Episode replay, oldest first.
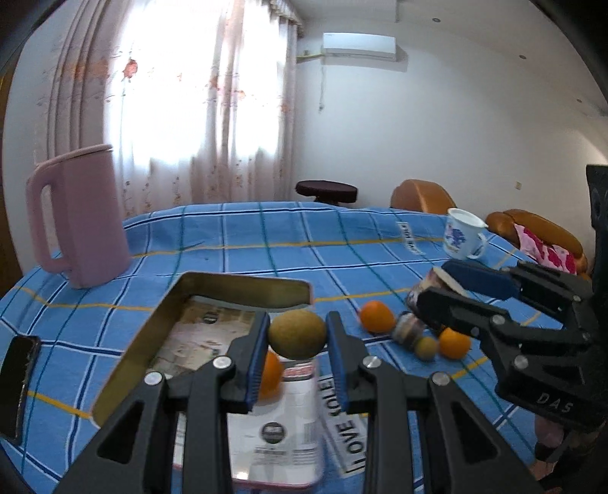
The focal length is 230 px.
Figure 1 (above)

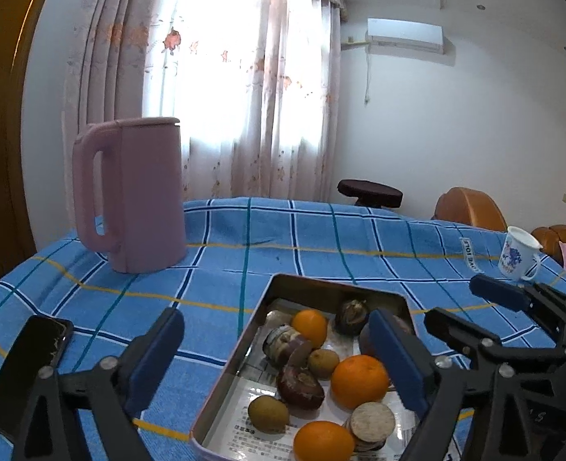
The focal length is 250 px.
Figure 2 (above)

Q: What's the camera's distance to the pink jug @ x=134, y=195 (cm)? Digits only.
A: 28.0
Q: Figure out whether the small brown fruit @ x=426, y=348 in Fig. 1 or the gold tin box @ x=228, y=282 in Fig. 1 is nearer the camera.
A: small brown fruit
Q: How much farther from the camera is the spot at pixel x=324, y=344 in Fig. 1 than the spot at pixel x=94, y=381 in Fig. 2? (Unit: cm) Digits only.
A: 5.7
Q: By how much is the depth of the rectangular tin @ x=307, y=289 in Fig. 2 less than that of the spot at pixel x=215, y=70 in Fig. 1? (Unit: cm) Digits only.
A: 69.9
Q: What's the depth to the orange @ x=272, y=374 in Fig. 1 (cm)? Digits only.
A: 15.7
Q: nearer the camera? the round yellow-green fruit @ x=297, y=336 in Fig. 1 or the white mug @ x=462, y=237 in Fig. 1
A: round yellow-green fruit
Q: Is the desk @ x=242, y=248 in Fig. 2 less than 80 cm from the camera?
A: Yes
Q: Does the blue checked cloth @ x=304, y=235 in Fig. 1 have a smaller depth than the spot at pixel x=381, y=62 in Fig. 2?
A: Yes
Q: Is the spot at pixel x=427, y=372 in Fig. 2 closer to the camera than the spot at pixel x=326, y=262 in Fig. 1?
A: Yes
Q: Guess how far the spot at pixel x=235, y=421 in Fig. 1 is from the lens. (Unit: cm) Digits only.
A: 14.0
